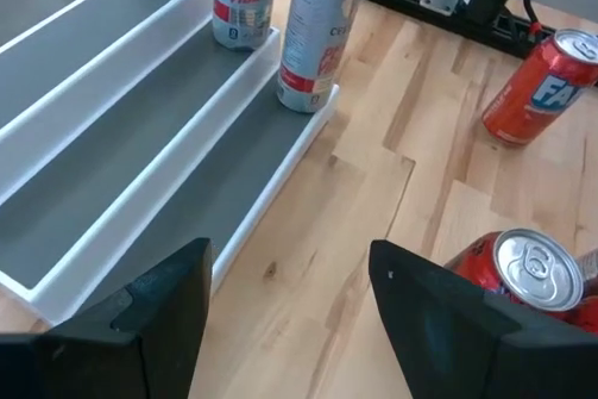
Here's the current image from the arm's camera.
**Width across the red can at x=564, y=66, please. Use a full sentence.**
The red can at x=564, y=66 is roughly 6.3 cm across.

**So how far away from us is the red can at x=564, y=66 in this picture? Use a full sentence.**
The image puts the red can at x=564, y=66 at a depth of 36.9 cm.

